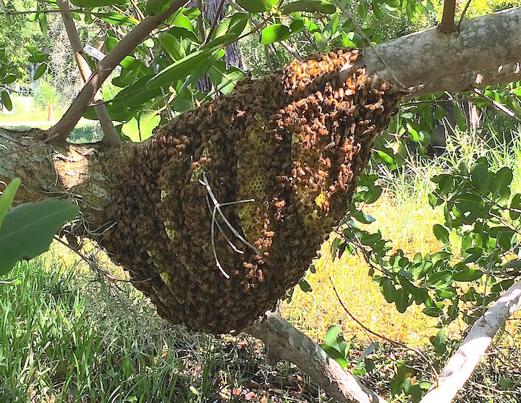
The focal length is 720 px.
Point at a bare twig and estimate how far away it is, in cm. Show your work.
Pixel: (226, 221)
Edge pixels: (205, 173), (229, 278)
Apparent size = √((229 − 205)² + (278 − 173)²) = 108 px
Actual size ≈ 12.9 cm
Depth = focal length × actual size / apparent size = 720 × 12.9 / 108 = 86.0 cm
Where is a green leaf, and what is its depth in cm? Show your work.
Pixel: (179, 69)
Edge pixels: (146, 87), (210, 51)
Apparent size = √((210 − 146)² + (87 − 51)²) = 73 px
Actual size ≈ 8.2 cm
Depth = focal length × actual size / apparent size = 720 × 8.2 / 73 = 80.9 cm
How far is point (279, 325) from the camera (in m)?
1.229
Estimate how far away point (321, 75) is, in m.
0.879
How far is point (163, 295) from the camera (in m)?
0.982
